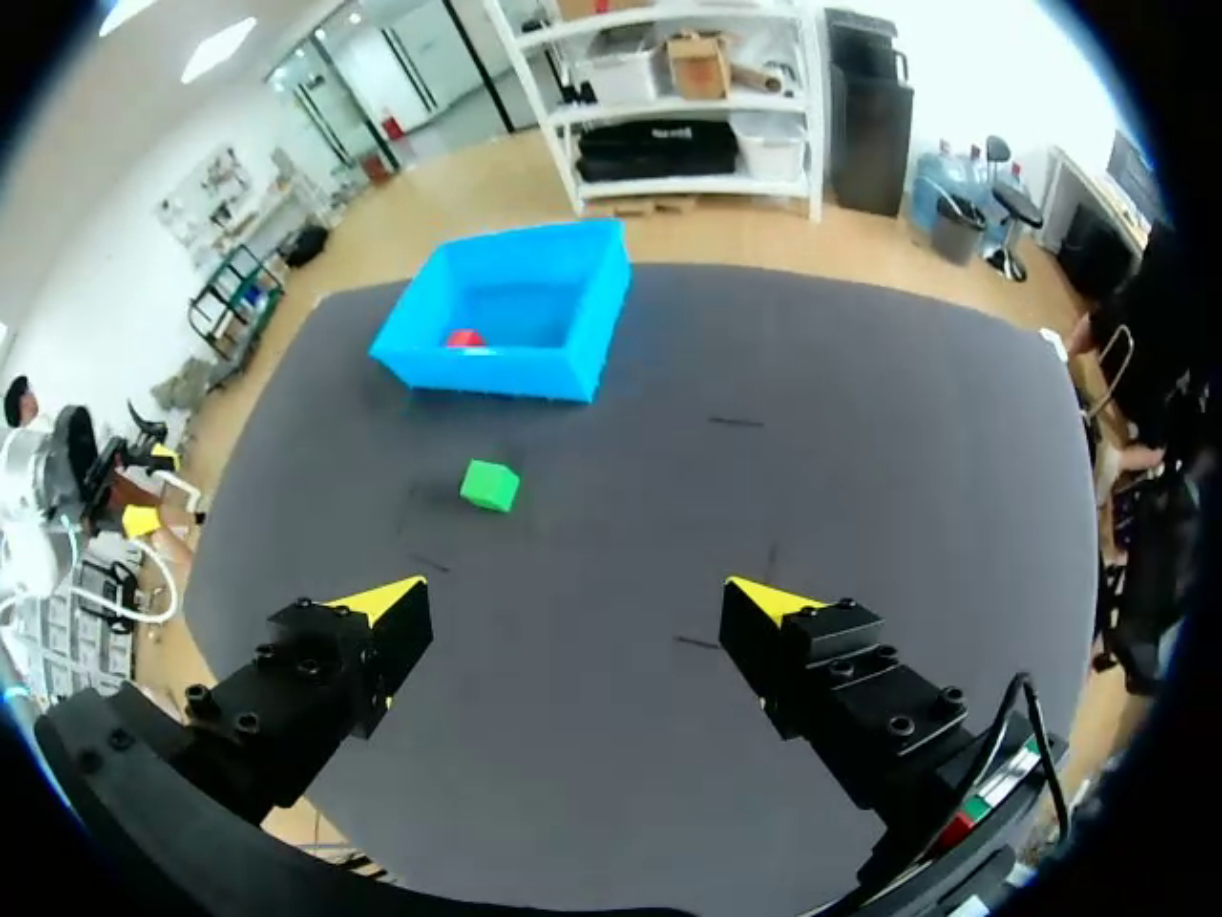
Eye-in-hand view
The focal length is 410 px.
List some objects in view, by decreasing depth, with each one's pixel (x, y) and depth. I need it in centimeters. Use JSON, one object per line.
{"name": "black bag", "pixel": [310, 241], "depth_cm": 281.1}
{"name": "black bag", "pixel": [640, 149], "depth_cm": 140.5}
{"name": "white metal shelf", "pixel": [711, 184], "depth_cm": 140.3}
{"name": "white storage box", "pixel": [772, 146], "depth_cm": 113.4}
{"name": "blue plastic bin", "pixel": [535, 312], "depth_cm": 41.0}
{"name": "red block", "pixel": [466, 337], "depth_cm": 37.6}
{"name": "green cube", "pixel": [489, 486], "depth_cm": 29.7}

